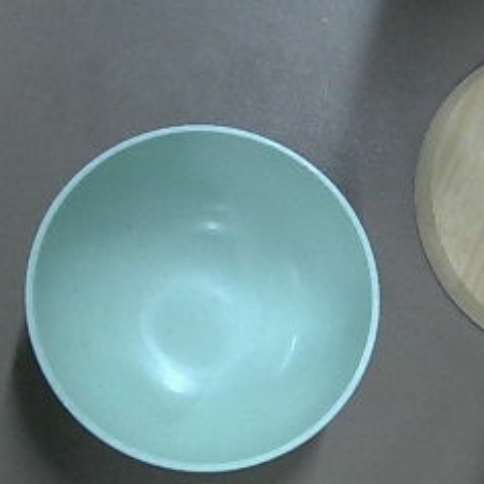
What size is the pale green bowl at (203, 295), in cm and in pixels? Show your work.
Real size ≈ 13.3 cm
Edge pixels: (78, 175), (326, 423)
Size in pixels = √((326 − 78)² + (423 − 175)²) = 351 px
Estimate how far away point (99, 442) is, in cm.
40.2
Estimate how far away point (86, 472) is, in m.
0.399
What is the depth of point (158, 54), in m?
0.425
